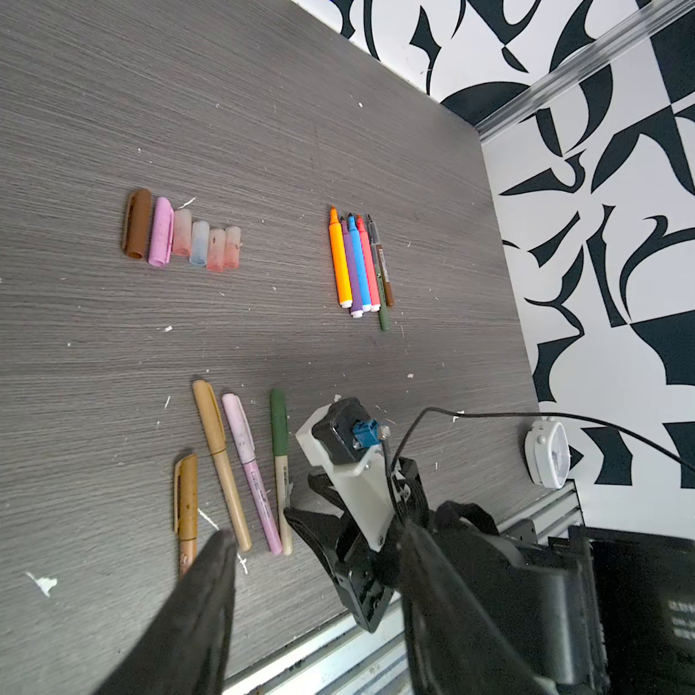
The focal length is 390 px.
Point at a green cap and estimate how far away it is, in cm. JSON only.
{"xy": [280, 445], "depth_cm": 36.7}
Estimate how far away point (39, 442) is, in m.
0.26
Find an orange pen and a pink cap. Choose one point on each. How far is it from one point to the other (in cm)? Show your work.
Orange pen: at (334, 220), depth: about 48.1 cm
Pink cap: at (164, 213), depth: about 34.1 cm
Gap across the image: about 15.9 cm
Depth gap = 48.1 - 34.1 = 14.0 cm
Total distance = sqrt(gap across the image^2 + depth gap^2) = sqrt(15.9^2 + 14.0^2) = 21.2 cm
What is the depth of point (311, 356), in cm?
42.4
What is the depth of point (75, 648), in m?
0.25
